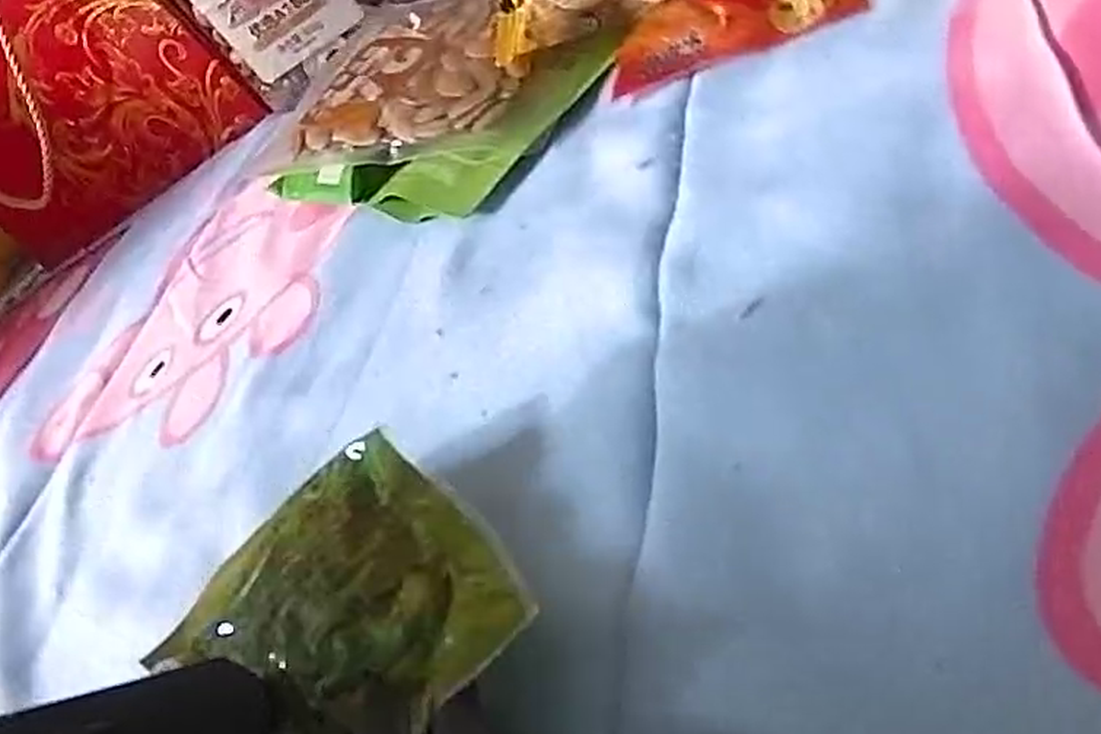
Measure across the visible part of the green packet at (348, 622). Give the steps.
Real size ≈ 4.1 cm
Endpoints: (277, 699), (461, 503)
Apparent size = √((461 - 277)² + (699 - 503)²) = 269 px
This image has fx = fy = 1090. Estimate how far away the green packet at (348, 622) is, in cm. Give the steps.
Depth = focal length · real size / apparent size = 1090 · 4.1 / 269 = 16.6 cm
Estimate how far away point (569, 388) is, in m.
0.196
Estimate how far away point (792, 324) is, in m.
0.166
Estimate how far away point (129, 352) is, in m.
0.384
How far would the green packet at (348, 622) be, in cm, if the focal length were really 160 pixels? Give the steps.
Depth = focal length · real size / apparent size = 160 · 4.1 / 269 = 2.4 cm
